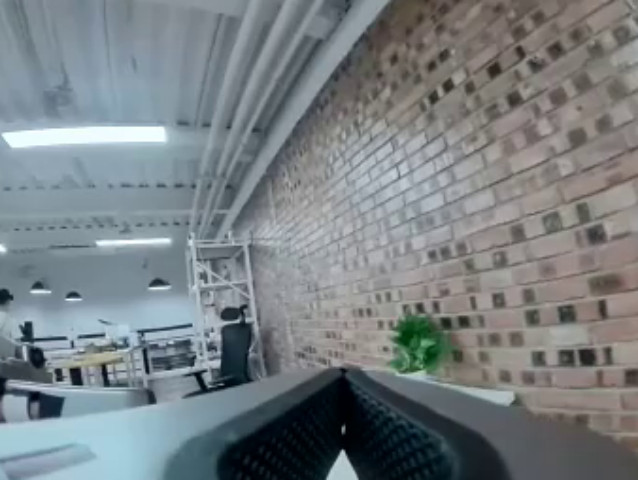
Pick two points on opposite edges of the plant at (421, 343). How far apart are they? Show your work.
Actual span: about 18.3 cm
Edges: (393, 343), (448, 343)
Apparent span = 448 - 393 = 55 px
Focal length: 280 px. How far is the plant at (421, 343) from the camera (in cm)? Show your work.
Distance from the camera = focal length * actual span / apparent span = 280 * 18.3 / 55 = 93.2 cm
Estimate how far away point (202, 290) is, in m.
2.703
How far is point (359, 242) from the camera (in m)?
1.371
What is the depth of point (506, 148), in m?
0.747
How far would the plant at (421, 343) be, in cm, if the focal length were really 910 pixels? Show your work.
Distance from the camera = focal length * actual span / apparent span = 910 * 18.3 / 55 = 302.8 cm
